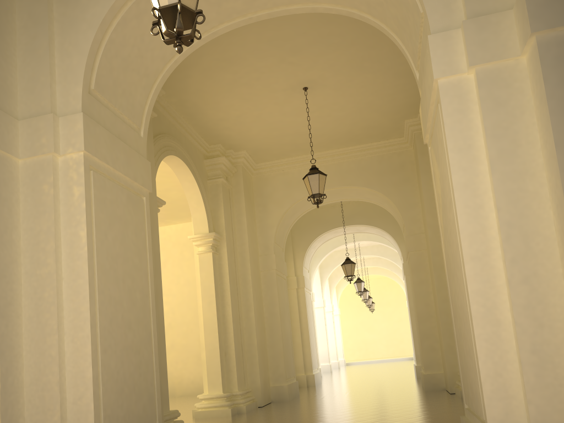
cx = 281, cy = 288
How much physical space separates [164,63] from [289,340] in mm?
9128

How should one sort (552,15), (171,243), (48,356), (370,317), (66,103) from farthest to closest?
1. (370,317)
2. (171,243)
3. (66,103)
4. (48,356)
5. (552,15)

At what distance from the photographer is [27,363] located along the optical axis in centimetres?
485

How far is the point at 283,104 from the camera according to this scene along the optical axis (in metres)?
10.5

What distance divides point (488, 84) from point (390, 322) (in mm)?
35290

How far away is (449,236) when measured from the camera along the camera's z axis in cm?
481

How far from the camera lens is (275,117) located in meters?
11.0

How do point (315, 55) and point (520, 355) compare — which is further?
point (315, 55)

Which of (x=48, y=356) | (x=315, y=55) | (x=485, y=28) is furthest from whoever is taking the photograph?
(x=315, y=55)

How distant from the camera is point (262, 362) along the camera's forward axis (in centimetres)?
1249

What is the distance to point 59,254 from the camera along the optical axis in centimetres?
497

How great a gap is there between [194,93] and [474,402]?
26.4ft

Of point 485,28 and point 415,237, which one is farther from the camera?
point 415,237

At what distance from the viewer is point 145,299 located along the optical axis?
19.7ft

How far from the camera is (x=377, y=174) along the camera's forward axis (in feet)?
42.5

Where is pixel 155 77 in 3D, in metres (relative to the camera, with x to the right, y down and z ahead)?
(-1.67, -2.78, 6.36)

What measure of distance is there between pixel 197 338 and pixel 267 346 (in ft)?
19.7

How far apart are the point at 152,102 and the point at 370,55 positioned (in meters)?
4.58

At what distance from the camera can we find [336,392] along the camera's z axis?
14.1 metres

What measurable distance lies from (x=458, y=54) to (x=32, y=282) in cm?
463

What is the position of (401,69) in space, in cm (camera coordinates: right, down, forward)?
(237, -432, 953)

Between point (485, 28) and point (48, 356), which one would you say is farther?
point (48, 356)

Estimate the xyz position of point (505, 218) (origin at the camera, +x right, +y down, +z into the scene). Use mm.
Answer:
(1840, -577, 3975)
